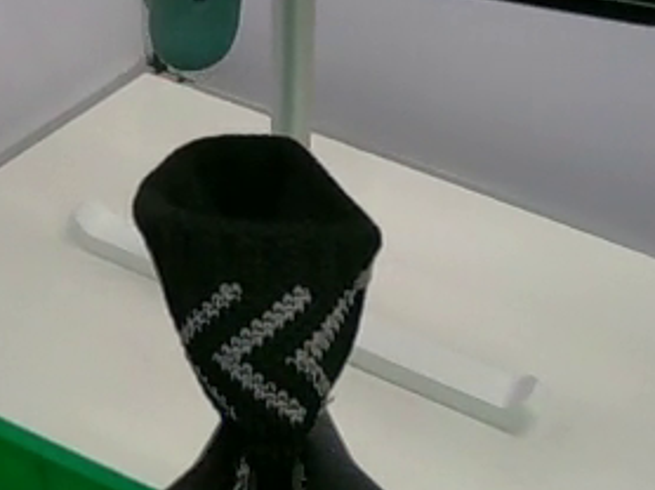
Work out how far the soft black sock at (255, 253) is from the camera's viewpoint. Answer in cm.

10.8 centimeters

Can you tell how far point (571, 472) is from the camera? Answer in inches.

22.3 inches

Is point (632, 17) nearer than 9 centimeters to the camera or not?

no

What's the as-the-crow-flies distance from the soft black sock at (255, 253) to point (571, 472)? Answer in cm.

50.4 centimeters

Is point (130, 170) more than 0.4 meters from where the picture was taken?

yes

